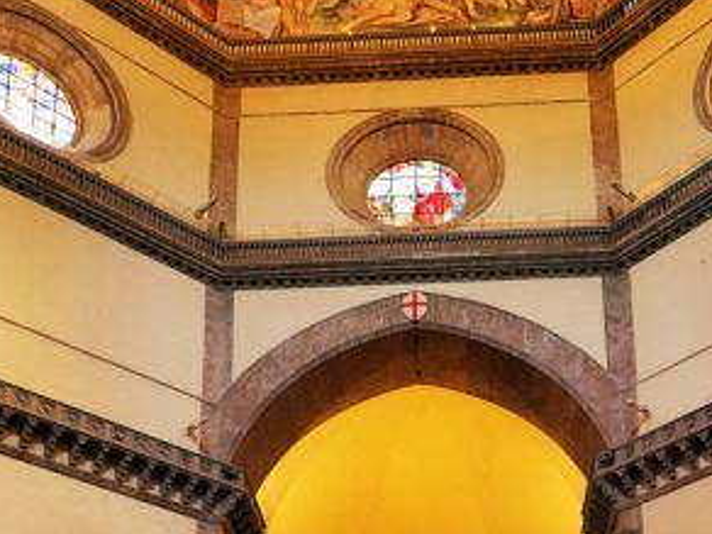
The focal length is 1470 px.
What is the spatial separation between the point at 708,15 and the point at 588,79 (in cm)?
311

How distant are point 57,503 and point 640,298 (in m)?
11.2

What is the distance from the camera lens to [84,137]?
28.1m

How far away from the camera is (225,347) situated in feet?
92.3

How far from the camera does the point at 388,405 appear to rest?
120 ft

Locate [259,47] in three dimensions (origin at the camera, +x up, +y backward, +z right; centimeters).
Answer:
(451, -3089, -197)

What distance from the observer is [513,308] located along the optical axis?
28.2 m

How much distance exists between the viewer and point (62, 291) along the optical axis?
1009 inches

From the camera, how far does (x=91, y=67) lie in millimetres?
28281

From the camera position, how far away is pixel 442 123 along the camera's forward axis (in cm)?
3037

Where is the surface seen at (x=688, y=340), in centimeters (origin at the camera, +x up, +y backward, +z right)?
(-129, -2580, 590)

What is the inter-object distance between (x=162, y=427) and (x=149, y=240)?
3567 millimetres

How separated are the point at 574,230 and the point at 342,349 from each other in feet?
16.4

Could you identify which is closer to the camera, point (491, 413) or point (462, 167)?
point (462, 167)

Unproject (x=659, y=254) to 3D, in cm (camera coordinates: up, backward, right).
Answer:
(23, -2717, 564)

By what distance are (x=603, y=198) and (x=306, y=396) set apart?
6.98 m

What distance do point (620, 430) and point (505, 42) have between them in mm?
8758

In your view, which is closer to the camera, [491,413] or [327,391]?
[327,391]

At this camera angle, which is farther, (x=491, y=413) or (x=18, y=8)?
(x=491, y=413)

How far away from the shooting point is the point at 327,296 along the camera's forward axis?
28715 mm

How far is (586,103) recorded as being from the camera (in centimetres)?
2994
